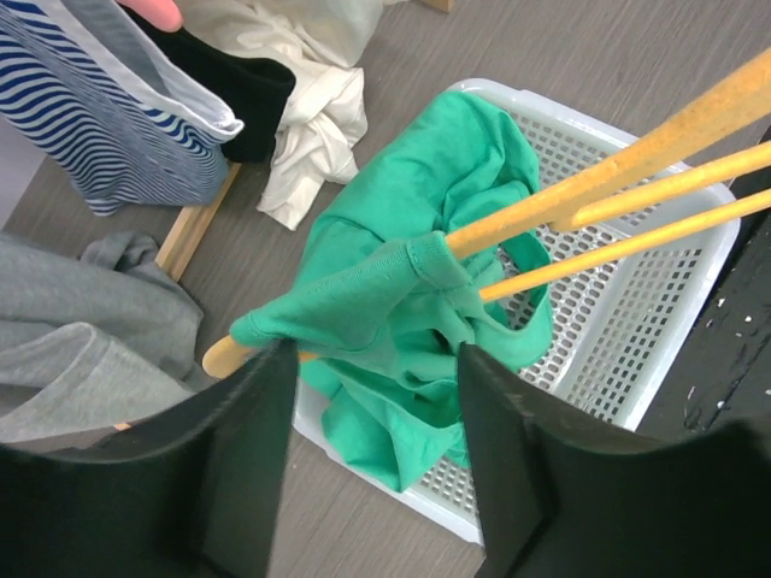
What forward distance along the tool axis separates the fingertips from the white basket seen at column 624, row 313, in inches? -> 7
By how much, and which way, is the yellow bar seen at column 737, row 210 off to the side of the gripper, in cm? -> 13 right
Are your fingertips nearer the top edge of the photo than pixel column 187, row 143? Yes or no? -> No.
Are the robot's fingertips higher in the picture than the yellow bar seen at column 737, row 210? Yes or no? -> No.
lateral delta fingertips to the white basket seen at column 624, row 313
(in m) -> 0.23 right
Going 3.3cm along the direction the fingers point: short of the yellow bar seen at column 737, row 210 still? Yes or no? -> Yes.
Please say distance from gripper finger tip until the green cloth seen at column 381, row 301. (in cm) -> 3
